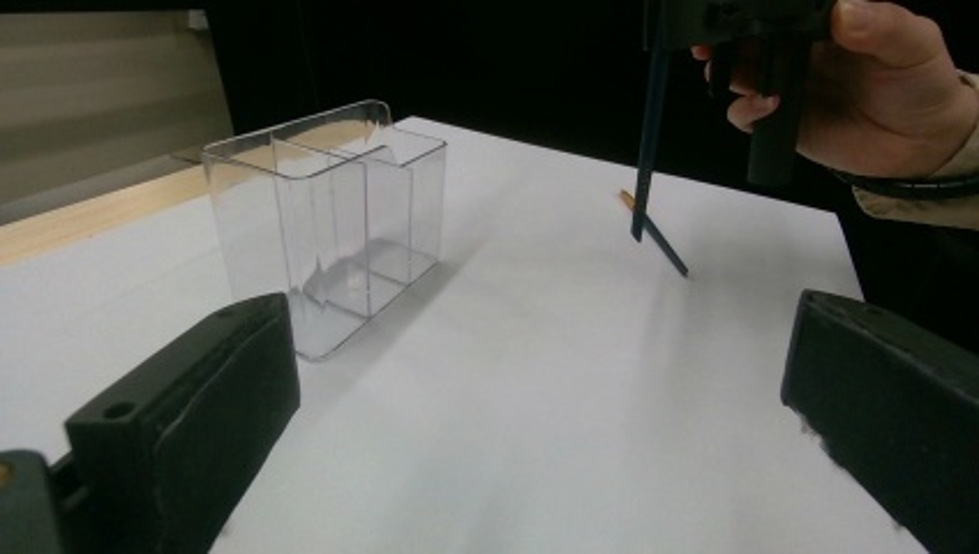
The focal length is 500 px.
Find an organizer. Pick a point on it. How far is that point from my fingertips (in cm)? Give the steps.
Where the fingertips would meet: at (532, 310), depth ≈ 11.4 cm
Organizer: at (329, 181), depth ≈ 22.0 cm
Ahead = object depth − fingertip depth = 22.0 − 11.4 = 10.6 cm
Right of the fingertips ≈ -8.0 cm
Down from the fingertips ≈ -5.0 cm
Straight-line distance = √(ahead² + right² + down²) = √(10.6² + (-8.0)² + (-5.0)²) = 14.2 cm
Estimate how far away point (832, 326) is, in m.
0.078
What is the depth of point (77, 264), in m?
0.307
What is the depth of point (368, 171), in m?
0.242
